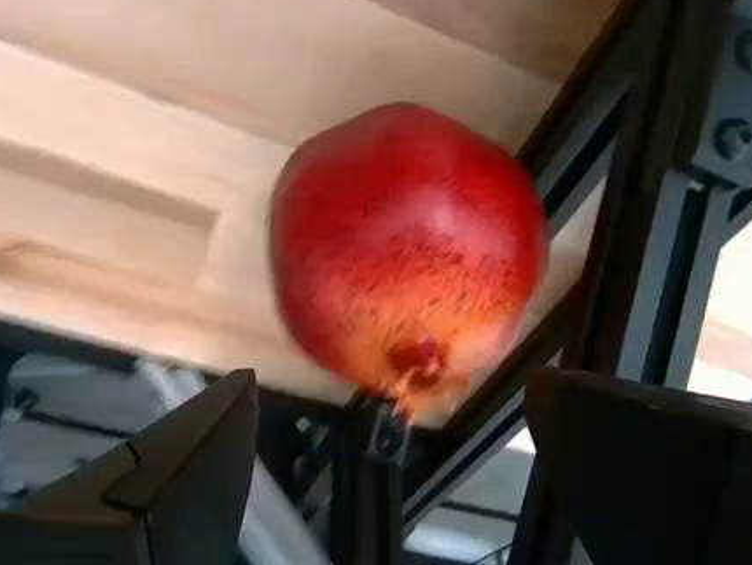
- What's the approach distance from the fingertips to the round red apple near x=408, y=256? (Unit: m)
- I'd say 0.033 m.
